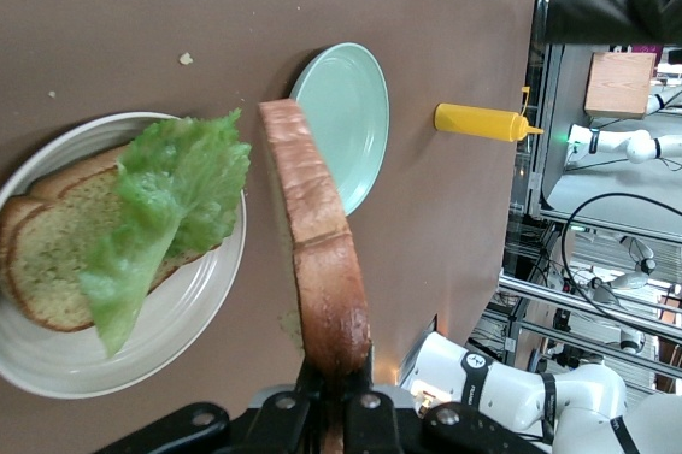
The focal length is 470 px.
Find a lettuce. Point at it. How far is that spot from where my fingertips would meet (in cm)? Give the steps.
Where the fingertips would meet: pixel (338, 365), depth ≈ 16.4 cm
Lettuce: pixel (183, 169), depth ≈ 32.1 cm
Forward = object depth - fingertip depth = 32.1 - 16.4 = 15.7 cm
Right of the fingertips ≈ -11.7 cm
Down from the fingertips ≈ -7.6 cm
Total distance = √(forward² + right² + down²) = √(15.7² + (-11.7)² + (-7.6)²) = 21.0 cm
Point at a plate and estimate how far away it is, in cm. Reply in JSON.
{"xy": [63, 365], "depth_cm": 30.8}
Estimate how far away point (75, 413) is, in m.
0.335
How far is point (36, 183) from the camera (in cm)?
26.9
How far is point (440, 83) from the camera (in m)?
0.810
